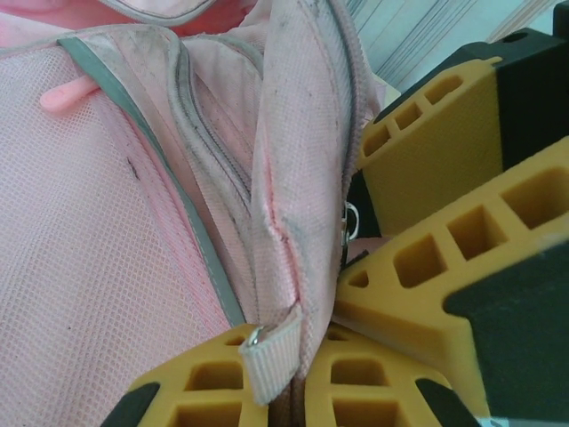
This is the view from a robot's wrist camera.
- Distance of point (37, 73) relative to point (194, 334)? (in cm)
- 17.8 cm
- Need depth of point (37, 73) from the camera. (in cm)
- 20.3 cm
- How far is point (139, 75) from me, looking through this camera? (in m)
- 0.198 m
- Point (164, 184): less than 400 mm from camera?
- yep
